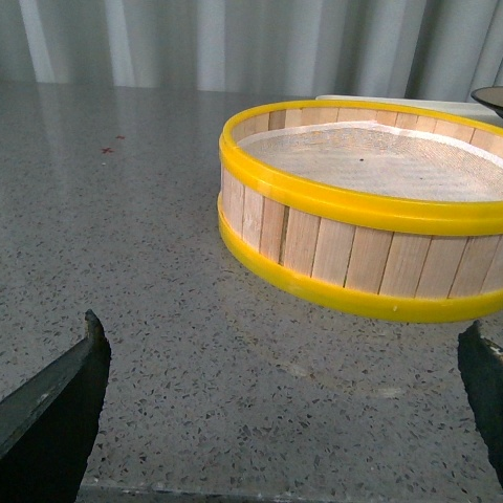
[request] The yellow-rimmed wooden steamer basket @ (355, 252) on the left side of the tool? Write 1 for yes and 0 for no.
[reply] 0
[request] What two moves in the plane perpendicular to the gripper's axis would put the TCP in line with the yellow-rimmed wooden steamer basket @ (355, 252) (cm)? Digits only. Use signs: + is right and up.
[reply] (4.6, -3.0)
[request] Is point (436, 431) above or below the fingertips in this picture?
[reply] below
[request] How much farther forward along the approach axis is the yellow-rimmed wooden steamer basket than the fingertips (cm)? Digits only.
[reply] 10.0
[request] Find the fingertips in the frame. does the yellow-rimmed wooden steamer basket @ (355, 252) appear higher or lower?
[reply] higher
